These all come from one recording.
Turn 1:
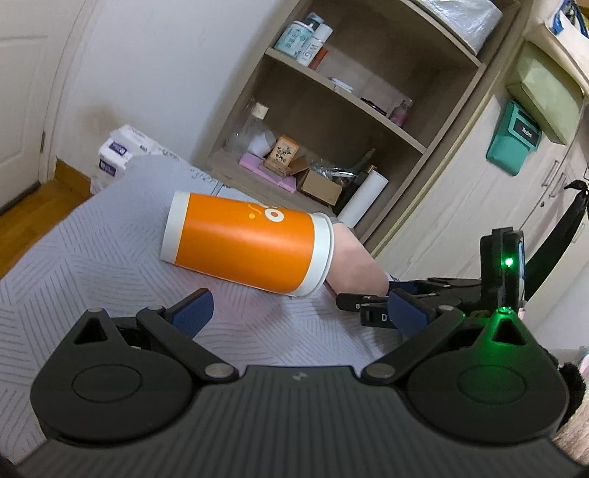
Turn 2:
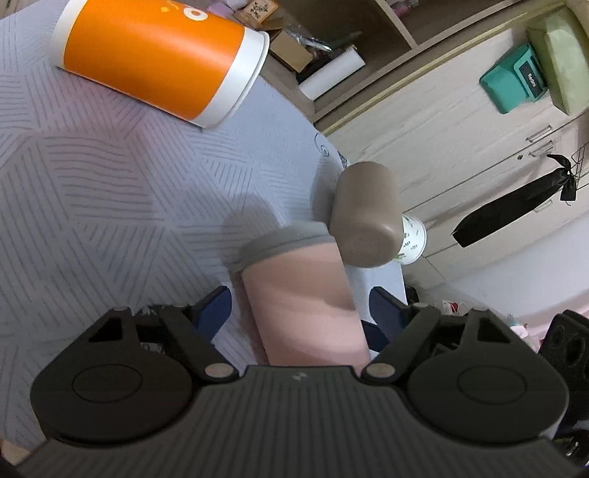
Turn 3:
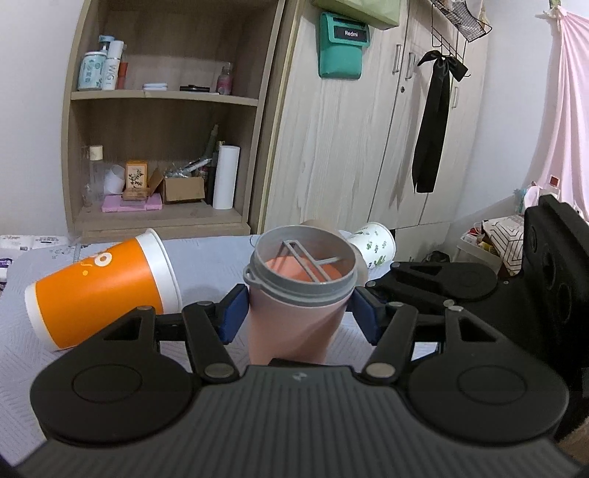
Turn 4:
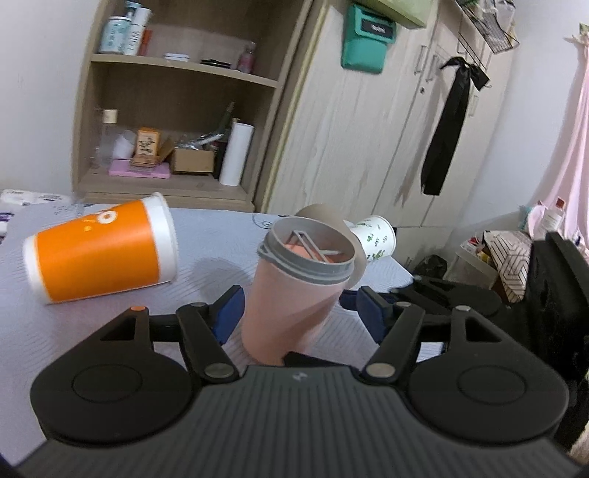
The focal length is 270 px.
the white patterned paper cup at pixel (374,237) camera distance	38.4cm.
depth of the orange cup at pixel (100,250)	16.9cm.
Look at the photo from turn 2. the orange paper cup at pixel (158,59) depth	11.9cm.
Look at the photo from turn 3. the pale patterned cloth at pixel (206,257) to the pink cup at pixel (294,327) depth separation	22.4cm.
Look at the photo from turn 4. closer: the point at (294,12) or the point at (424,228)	The point at (294,12).
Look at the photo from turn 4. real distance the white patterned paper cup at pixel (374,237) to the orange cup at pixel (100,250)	33.6cm.
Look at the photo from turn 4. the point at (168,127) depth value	76.9cm.
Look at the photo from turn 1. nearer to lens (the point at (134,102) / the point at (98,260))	The point at (98,260).
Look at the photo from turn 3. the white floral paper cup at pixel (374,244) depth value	38.2cm.
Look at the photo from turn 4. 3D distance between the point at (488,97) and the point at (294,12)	96.2cm.
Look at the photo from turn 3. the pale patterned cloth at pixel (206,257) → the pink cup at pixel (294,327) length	25.5cm.
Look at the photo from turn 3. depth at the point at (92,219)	54.3cm.
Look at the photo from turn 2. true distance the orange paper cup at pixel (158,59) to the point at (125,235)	10.0cm.
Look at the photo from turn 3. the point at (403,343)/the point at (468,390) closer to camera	The point at (468,390).
